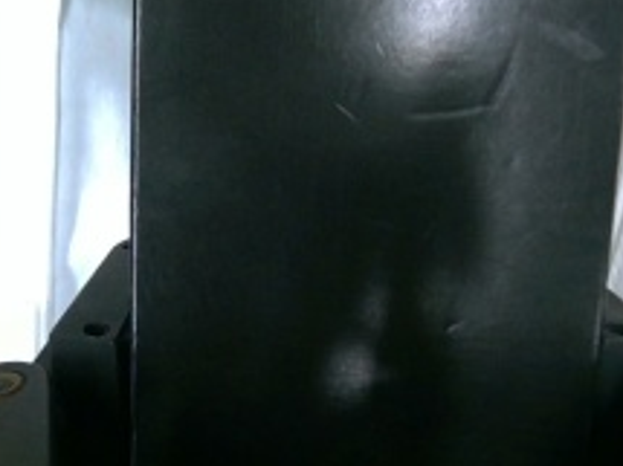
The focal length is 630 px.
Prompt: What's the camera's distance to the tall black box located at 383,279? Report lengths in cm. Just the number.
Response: 7.1

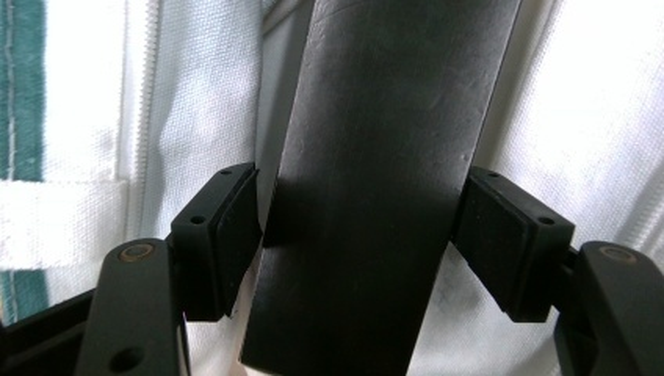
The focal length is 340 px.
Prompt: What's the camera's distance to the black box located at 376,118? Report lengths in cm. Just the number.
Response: 8.7

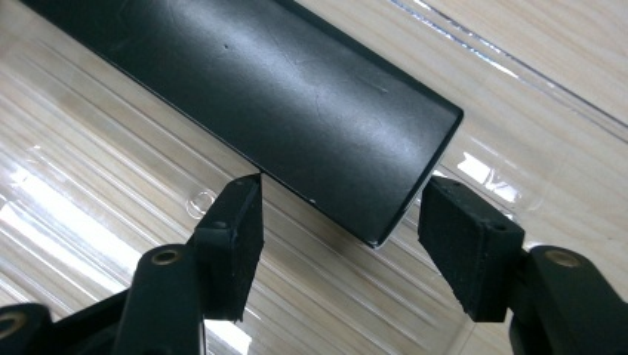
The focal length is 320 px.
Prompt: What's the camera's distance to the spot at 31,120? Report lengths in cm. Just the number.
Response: 15.1

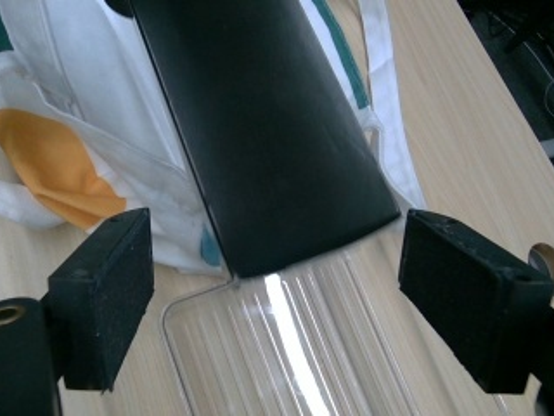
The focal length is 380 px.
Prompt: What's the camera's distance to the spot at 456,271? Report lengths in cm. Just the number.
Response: 8.3

